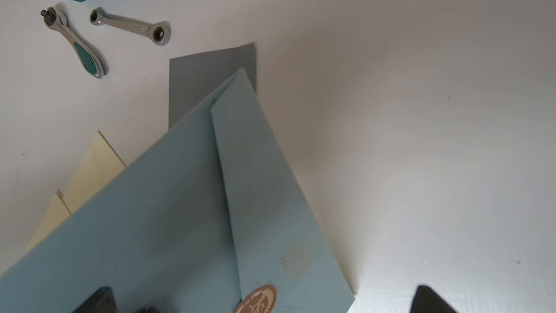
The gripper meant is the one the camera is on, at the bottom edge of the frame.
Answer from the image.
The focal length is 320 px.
### Gripper needs to go left or right to reach the light blue envelope at (199, 228)?
left

### Would you say the round seal at (253, 311) is less than 20 centimetres from the gripper's fingertips? Reply YES or NO.
YES

### Is the gripper going to be short of the light blue envelope at (199, 228) even after moving 5 centimetres in the direction it points? Reply YES or NO.
NO

